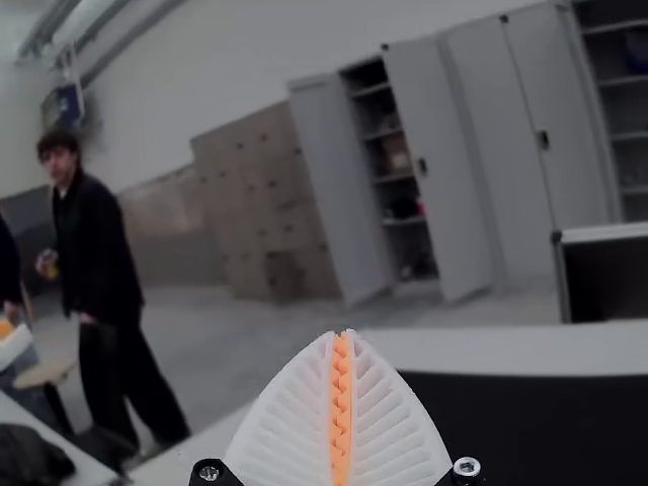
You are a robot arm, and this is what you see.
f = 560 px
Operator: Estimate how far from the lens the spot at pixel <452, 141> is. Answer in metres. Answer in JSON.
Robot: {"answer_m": 3.778}
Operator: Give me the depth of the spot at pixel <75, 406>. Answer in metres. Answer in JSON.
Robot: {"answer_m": 3.245}
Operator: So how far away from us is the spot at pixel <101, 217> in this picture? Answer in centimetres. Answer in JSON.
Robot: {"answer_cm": 217.6}
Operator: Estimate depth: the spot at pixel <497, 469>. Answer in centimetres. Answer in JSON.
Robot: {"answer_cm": 69.5}
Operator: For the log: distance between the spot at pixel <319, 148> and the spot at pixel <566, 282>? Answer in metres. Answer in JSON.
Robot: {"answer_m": 2.921}
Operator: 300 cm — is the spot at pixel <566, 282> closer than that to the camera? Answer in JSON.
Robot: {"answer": true}
